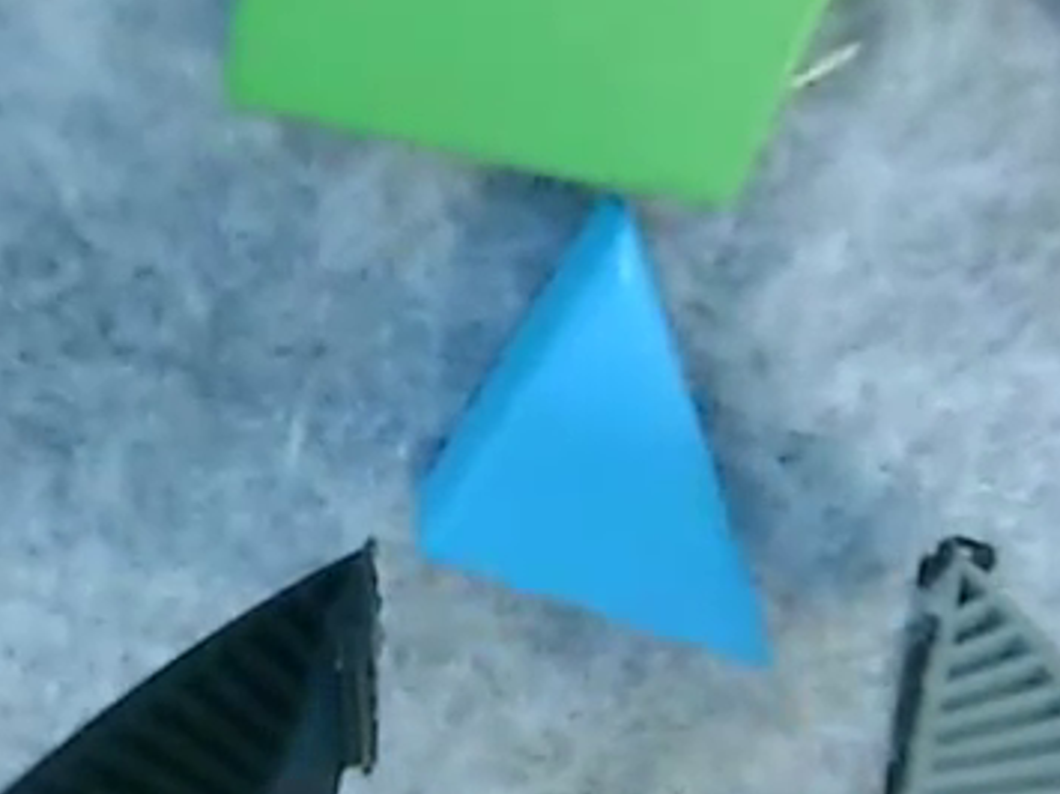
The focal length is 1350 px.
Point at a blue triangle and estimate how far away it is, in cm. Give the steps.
Location: (589, 467)
Opposite edges: (419, 516), (701, 425)
Apparent size = √((701 − 419)² + (516 − 425)²) = 296 px
Physical size ≈ 2.5 cm
Distance from the camera = focal length × physical size ÷ apparent size = 1350 × 2.5 ÷ 296 = 11.4 cm
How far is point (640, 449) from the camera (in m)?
0.107
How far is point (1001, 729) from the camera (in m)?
0.098
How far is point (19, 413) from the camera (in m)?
0.115
